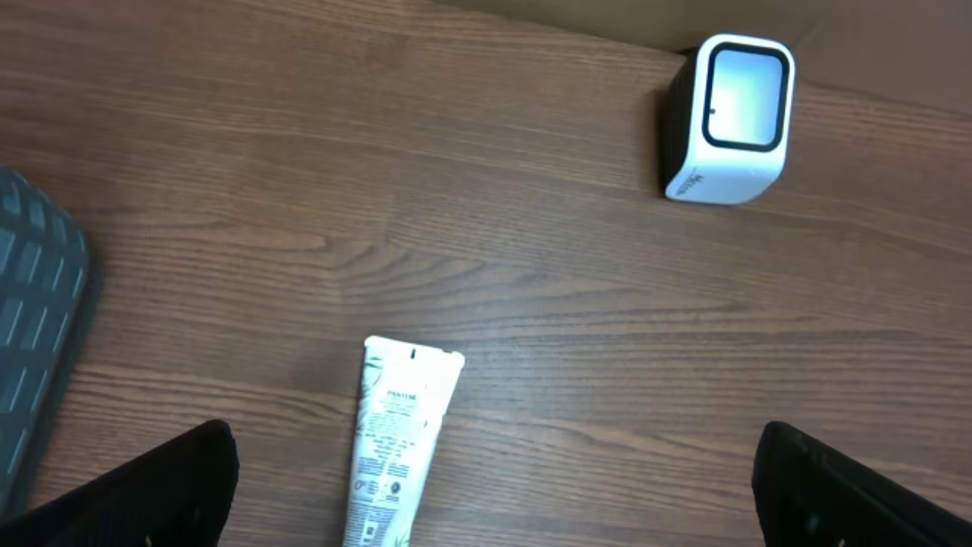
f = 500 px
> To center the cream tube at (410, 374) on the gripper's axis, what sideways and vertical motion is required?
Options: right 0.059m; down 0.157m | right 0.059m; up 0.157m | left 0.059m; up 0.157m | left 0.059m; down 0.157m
left 0.059m; down 0.157m
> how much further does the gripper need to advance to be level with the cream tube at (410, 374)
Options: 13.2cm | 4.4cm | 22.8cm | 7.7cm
22.8cm
